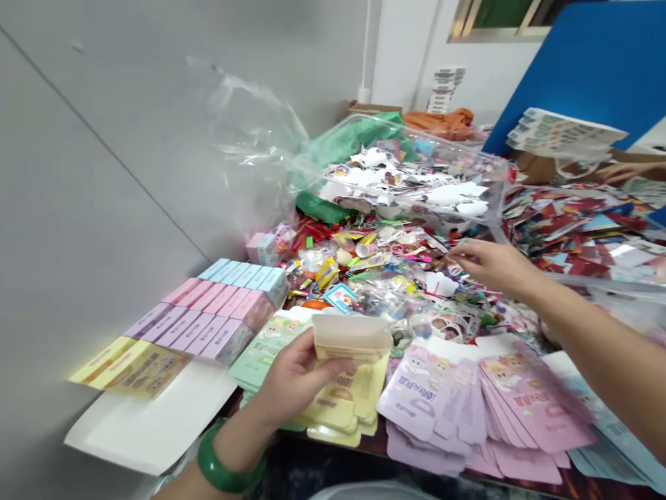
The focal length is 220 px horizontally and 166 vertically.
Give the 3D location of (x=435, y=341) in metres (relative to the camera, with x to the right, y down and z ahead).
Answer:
(0.154, 0.182, 0.316)

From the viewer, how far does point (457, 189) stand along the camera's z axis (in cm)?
49.1

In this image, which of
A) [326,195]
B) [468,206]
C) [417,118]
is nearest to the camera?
[468,206]

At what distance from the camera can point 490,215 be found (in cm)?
43.1

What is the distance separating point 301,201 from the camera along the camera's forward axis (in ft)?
2.219

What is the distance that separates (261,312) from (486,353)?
0.352 meters

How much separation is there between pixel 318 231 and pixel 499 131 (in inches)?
40.04

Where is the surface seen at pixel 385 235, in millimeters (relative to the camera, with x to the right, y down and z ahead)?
(118, -44, 484)

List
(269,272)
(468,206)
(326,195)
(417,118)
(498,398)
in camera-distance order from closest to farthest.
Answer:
(498,398) < (269,272) < (468,206) < (326,195) < (417,118)

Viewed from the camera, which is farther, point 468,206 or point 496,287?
point 468,206

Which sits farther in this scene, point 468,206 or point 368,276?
point 468,206

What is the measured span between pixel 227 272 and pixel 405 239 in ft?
1.167

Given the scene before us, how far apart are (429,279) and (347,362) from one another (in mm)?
283

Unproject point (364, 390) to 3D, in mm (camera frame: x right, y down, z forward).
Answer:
(39, 234, 263)

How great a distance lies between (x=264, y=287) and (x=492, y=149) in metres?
1.241

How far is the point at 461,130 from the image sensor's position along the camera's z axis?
1.237 meters

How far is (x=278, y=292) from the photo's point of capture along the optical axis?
40.5 cm

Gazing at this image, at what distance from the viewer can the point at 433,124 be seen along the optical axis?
1.328 m

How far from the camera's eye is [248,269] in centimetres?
40.7

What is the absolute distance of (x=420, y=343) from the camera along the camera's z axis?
31.1 cm

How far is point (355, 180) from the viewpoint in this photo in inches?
21.77

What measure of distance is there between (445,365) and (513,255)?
0.699 feet

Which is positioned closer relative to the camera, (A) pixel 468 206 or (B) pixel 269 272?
(B) pixel 269 272
